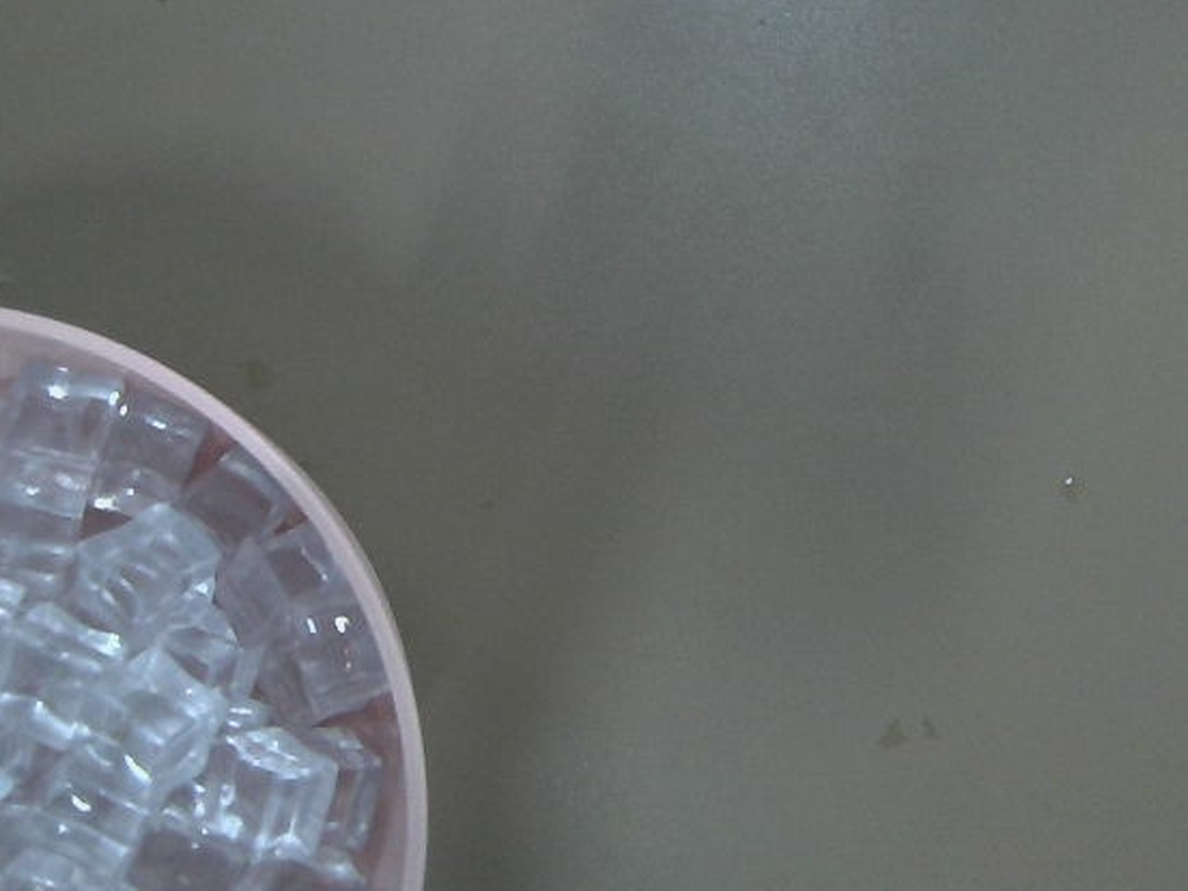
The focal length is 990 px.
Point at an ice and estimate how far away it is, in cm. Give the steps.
Position in the image: (156, 433)
Edge pixels: (106, 443), (185, 477)
Size in pixels = √((185 − 106)² + (477 − 443)²) = 86 px
Real size ≈ 2.0 cm
Depth = focal length × real size / size in pixels = 990 × 2.0 / 86 = 23.0 cm
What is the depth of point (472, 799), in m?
0.284
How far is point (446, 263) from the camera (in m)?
0.291
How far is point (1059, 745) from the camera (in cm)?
28.6
